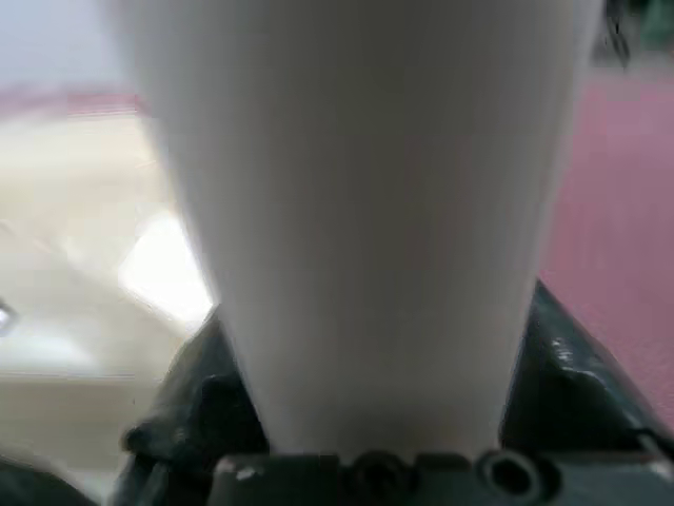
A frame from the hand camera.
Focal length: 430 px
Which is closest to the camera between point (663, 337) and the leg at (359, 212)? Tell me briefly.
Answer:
The leg at (359, 212), it seems.
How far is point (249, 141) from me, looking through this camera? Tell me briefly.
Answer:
About 50 millimetres from the camera.
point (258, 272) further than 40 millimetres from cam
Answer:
yep
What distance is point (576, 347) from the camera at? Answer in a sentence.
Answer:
It's 62 millimetres away.
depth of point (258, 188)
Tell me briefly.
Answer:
Depth: 52 millimetres.
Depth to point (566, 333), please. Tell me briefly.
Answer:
Around 64 millimetres.
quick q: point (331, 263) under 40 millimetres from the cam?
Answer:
nope
